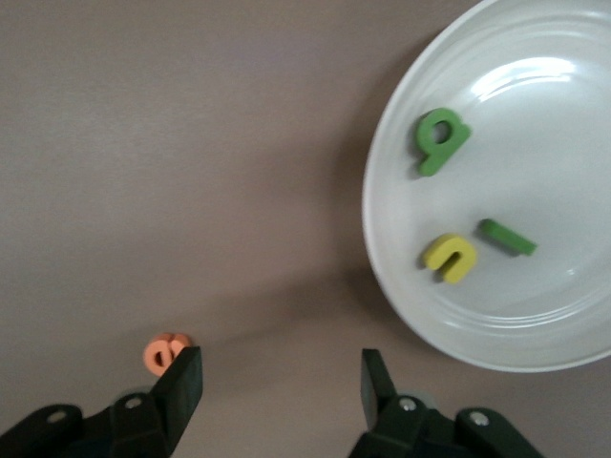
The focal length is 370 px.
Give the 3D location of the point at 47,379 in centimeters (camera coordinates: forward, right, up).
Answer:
(22.4, -15.9, -9.1)

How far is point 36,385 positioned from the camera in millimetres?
224

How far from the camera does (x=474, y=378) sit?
0.234m

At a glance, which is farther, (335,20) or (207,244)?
(207,244)

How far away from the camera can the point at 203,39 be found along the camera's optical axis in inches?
7.16

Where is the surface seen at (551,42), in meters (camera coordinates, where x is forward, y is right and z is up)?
(0.181, 0.120, 0.093)

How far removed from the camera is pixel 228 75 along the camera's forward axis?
0.611 feet

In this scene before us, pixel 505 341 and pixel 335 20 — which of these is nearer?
pixel 335 20

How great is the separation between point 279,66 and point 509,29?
113mm

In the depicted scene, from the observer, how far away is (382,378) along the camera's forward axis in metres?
0.128

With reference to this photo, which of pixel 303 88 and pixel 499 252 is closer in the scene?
pixel 303 88

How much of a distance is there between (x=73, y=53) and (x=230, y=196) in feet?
0.340

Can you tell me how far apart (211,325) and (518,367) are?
17.6cm

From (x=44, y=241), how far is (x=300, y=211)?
143 millimetres

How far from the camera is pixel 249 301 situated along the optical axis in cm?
21.6

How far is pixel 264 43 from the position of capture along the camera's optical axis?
18.3cm

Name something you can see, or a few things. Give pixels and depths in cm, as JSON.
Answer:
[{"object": "beige plate", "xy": [573, 316], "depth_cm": 21.4}]

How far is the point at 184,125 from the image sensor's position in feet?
0.627
